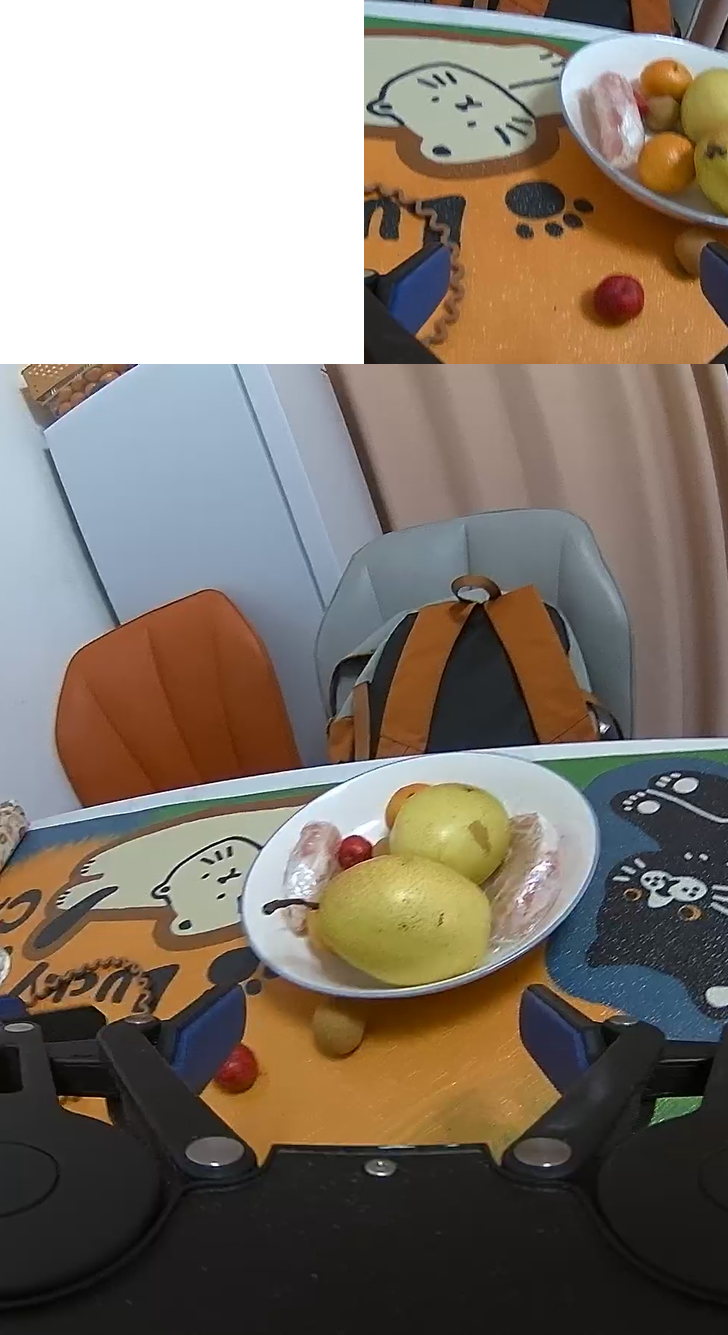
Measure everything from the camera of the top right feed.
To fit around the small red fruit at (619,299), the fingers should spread 3 centimeters.
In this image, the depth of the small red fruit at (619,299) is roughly 23 centimeters.
